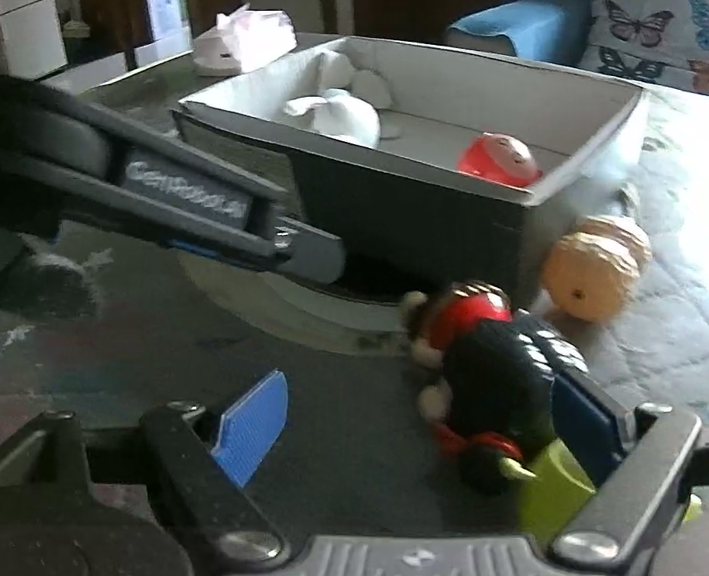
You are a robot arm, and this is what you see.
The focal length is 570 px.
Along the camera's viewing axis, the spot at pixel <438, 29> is 247.5 cm out.
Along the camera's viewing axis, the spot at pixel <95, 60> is 399.9 cm out.
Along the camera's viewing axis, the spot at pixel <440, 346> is 23.0 cm out.
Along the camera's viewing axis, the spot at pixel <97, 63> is 396.0 cm out.
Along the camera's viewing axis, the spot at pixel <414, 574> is 5.5 cm out.
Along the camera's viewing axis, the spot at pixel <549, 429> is 19.6 cm out.
